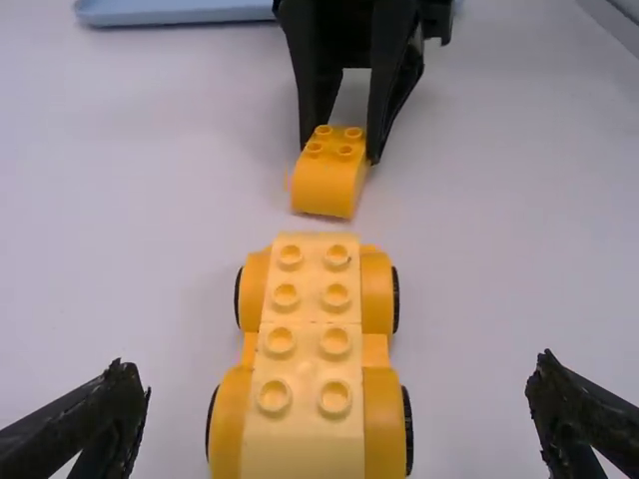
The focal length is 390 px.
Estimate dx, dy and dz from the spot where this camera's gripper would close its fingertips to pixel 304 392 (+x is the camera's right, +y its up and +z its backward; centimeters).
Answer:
(-0.7, -0.6, -1.1)

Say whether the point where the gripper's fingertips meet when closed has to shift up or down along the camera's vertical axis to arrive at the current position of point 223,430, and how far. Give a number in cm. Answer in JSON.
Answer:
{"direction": "down", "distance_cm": 1.8}

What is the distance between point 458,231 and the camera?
0.20 m

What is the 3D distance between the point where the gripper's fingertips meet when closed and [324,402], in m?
0.01

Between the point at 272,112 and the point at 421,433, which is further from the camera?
the point at 272,112

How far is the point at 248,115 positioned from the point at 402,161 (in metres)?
0.11

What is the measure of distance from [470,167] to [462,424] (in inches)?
5.76

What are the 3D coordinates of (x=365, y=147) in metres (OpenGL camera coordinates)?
(0.019, 0.050, -0.201)

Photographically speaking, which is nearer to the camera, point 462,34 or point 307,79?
point 307,79

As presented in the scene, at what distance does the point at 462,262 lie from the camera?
0.603 ft

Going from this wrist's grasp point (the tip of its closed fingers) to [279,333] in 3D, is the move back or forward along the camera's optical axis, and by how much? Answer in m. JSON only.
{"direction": "forward", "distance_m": 0.022}

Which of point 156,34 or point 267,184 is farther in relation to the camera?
point 156,34

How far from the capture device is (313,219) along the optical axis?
0.670ft

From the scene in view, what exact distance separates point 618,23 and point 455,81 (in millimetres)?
174

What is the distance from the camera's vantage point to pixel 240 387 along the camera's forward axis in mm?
117

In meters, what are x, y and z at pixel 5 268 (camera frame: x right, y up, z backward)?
(-0.157, -0.013, -0.188)

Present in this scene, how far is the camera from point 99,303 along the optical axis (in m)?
0.17

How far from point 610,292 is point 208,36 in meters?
0.37

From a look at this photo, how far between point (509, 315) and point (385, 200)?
8.5cm

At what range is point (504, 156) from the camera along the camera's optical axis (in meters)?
0.23

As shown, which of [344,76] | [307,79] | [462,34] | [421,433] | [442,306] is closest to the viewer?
[421,433]

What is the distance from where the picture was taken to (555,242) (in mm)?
190

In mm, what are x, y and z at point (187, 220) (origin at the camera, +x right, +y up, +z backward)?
(-75, 12, -206)

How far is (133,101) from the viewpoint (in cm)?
28.7

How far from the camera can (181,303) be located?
173 mm

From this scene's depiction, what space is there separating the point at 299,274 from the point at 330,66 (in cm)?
15.3

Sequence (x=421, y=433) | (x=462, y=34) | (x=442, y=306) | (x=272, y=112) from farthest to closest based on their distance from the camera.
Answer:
(x=462, y=34), (x=272, y=112), (x=442, y=306), (x=421, y=433)
